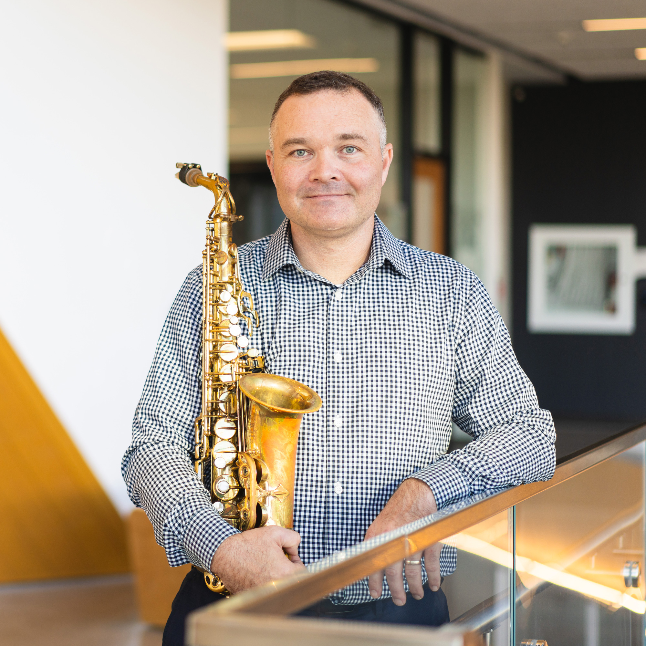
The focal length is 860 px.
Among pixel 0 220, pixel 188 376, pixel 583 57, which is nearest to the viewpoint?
pixel 188 376

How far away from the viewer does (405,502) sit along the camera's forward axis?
1546 millimetres

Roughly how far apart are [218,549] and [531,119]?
7.51 metres

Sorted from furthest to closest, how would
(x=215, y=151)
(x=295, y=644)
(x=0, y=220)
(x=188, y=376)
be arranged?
(x=215, y=151)
(x=0, y=220)
(x=188, y=376)
(x=295, y=644)

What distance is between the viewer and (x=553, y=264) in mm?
8172

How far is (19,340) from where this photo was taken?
362 centimetres

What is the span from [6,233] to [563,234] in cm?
587

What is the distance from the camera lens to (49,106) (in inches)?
145

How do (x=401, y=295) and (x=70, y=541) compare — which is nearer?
(x=401, y=295)

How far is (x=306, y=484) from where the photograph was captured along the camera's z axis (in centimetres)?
164

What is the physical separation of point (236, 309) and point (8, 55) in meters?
2.43

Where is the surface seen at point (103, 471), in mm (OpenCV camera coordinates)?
(-1023, 691, 3982)

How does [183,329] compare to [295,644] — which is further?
[183,329]

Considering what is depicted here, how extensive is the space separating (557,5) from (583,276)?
312 cm

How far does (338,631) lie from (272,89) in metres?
4.68

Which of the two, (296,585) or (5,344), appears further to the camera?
(5,344)

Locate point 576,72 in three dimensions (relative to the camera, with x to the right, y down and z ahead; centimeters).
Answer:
(227, -225, 768)

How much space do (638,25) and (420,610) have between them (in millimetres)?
5843

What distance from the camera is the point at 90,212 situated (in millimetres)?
3869

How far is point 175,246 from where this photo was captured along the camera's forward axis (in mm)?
4230

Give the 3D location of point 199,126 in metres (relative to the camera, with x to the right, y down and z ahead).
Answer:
(-0.63, -1.00, 4.34)

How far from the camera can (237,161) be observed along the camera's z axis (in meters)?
4.98

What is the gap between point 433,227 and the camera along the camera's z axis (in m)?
6.93
